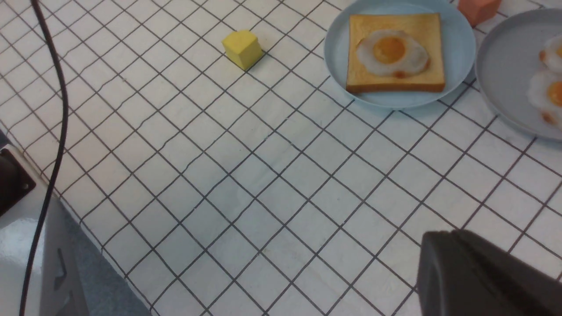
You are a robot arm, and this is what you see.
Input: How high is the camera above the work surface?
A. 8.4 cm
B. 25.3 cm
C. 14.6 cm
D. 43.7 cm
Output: D. 43.7 cm
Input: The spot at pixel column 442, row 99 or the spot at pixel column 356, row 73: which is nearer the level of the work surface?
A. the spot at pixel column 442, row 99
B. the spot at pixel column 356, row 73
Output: A. the spot at pixel column 442, row 99
